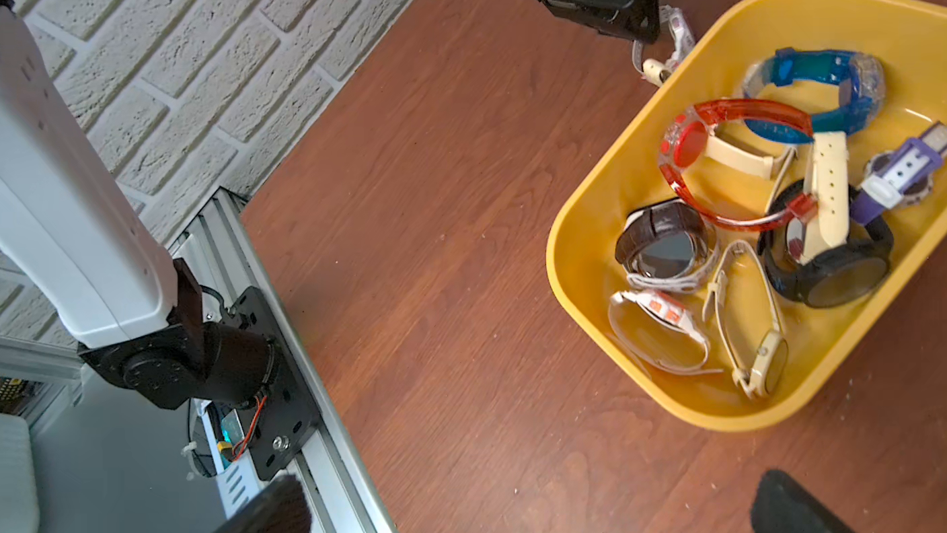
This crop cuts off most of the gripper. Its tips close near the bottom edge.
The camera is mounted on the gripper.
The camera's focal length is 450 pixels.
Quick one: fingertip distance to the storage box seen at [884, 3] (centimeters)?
30.6 cm
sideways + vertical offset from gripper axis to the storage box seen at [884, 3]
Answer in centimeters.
right 19.2 cm, then up 8.7 cm
